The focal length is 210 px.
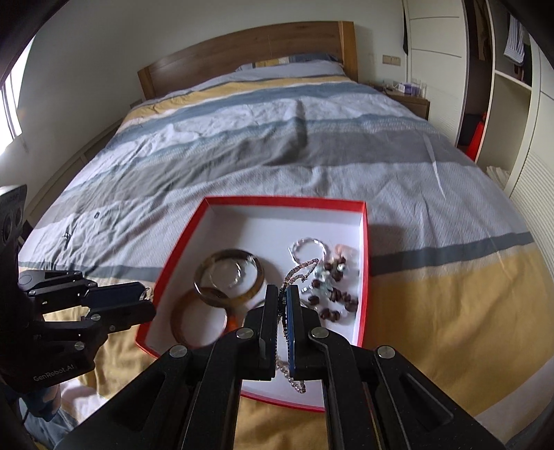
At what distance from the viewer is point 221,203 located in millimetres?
272

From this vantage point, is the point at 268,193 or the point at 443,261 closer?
the point at 443,261

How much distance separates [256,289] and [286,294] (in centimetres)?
10.3

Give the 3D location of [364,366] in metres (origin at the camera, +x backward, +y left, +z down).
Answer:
(-0.064, -0.030, 0.048)

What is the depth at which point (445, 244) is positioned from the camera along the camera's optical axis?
19.8 centimetres

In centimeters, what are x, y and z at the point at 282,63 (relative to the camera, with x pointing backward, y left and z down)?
(-117.4, 0.1, -125.0)

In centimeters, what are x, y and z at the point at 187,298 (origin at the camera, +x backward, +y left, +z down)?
(-21.6, 10.6, 7.0)

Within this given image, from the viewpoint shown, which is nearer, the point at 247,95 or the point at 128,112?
the point at 247,95

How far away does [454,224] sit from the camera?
21.2 cm

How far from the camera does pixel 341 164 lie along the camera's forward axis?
0.332 meters

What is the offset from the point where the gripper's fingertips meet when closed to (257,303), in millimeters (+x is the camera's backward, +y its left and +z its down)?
(-78, 26, 31)

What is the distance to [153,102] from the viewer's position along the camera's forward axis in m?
1.159

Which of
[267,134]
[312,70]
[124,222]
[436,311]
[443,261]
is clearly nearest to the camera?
[436,311]

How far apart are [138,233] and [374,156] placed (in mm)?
436

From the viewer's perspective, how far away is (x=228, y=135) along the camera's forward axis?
510mm

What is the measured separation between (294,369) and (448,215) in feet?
0.920

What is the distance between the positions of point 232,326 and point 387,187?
0.270m

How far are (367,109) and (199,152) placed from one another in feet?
1.632

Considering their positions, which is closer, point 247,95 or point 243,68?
point 247,95

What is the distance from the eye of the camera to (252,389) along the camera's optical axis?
15.3 cm

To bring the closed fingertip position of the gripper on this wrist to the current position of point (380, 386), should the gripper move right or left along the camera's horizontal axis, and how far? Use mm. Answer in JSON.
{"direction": "right", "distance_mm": 31}

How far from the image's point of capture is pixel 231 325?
7.64 inches

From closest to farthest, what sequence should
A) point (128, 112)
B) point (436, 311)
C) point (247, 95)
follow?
point (436, 311), point (247, 95), point (128, 112)

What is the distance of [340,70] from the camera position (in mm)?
1059

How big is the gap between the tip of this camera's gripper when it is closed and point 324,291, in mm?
81

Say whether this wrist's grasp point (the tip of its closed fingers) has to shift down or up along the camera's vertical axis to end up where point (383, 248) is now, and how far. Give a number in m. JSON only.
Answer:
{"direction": "up", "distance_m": 0.024}

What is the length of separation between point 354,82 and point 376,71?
0.706 meters
